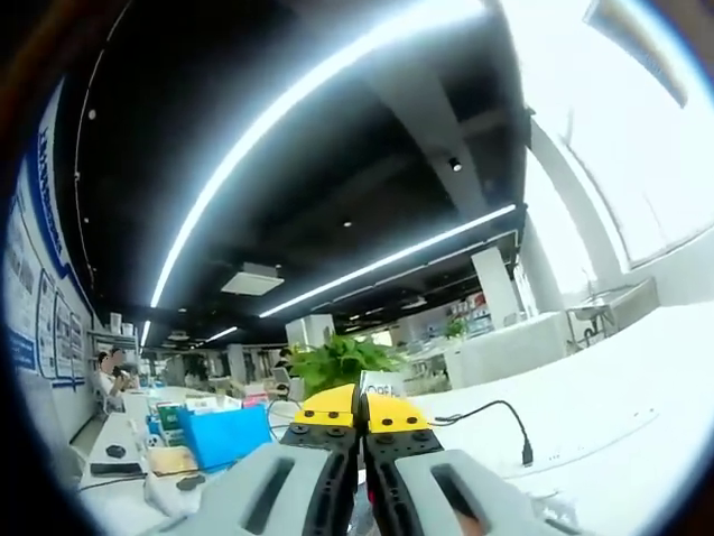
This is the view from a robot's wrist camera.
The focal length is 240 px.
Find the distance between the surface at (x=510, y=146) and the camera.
It's 88.2 inches away.
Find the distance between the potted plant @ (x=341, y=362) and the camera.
It's 25.4 inches away.
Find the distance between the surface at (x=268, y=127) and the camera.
It's 57.7 inches away.
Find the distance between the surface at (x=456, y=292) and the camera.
It's 194.0 inches away.
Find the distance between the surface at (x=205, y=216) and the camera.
It's 96.8 inches away.
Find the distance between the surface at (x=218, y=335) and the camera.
It's 198.4 inches away.
